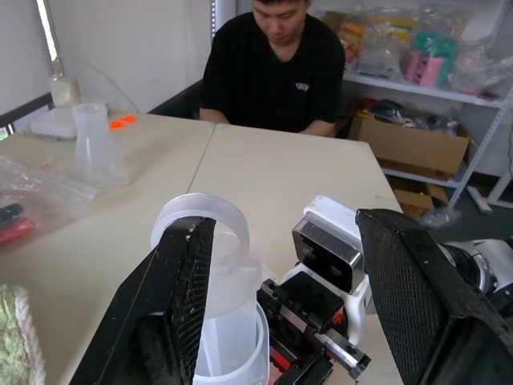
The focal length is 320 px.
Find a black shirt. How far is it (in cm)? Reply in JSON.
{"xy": [289, 95], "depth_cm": 106.1}
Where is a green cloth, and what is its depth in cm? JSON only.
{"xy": [14, 369], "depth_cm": 26.3}
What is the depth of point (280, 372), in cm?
20.5
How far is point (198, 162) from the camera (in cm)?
64.2
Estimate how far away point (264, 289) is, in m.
0.21
